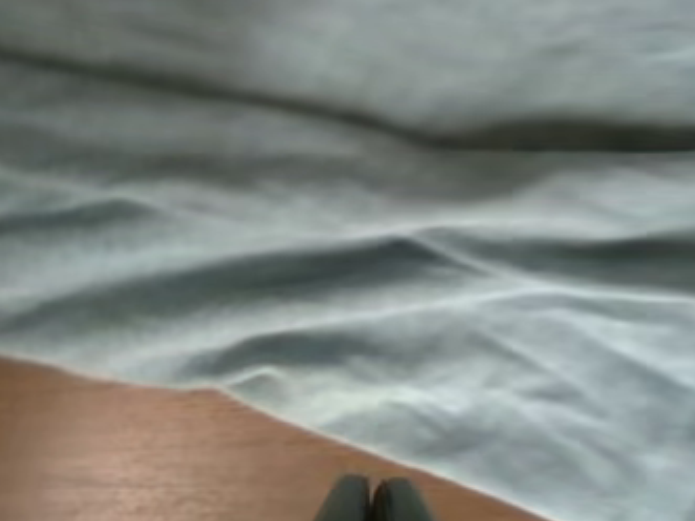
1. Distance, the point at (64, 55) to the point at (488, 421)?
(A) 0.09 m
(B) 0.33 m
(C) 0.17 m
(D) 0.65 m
C
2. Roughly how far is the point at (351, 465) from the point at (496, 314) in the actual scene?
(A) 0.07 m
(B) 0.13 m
A
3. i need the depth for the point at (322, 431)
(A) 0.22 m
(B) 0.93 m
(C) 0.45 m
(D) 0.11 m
A
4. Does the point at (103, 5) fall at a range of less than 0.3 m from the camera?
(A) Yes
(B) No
A
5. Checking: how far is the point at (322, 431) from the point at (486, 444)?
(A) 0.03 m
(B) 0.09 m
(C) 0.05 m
C
